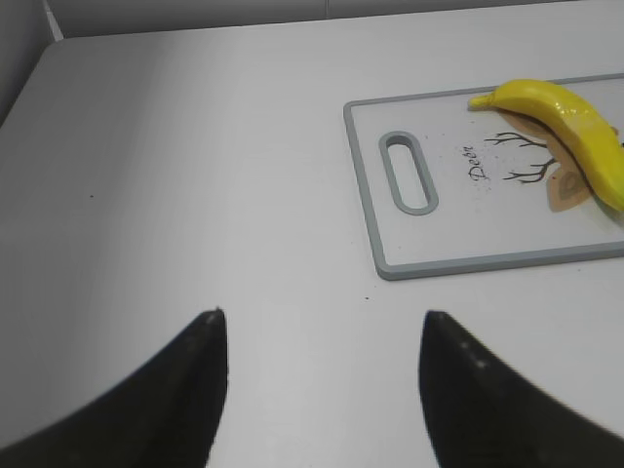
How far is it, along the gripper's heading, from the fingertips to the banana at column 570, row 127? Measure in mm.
344 millimeters.
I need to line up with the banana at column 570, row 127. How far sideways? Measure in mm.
Right by 231 millimeters.
